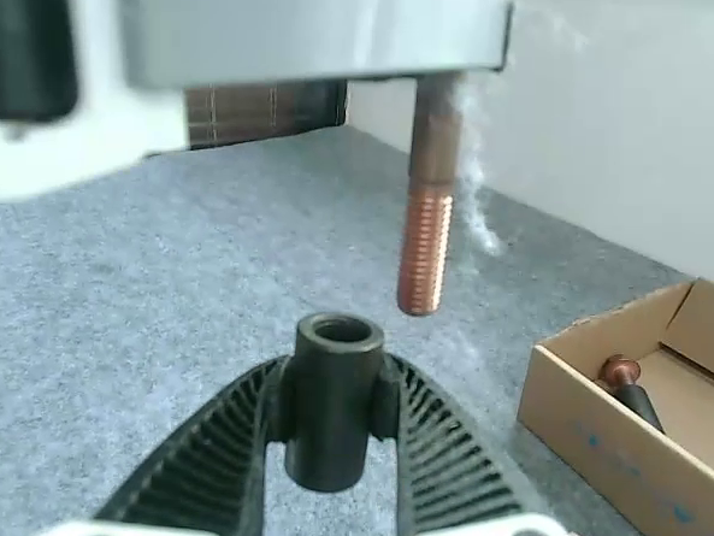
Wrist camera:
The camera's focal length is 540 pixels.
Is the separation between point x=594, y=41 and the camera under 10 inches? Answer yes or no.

No

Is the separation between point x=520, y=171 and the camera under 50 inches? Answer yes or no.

Yes

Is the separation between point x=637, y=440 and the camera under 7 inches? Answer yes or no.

No

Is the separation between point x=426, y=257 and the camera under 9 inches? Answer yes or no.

Yes

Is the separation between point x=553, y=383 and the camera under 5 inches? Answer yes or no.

No

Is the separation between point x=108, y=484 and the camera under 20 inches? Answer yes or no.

Yes

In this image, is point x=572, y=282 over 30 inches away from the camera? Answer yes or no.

No

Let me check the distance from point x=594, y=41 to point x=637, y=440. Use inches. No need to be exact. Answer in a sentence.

Measured in 3D, the distance from point x=594, y=41 to point x=637, y=440 is 15 inches.

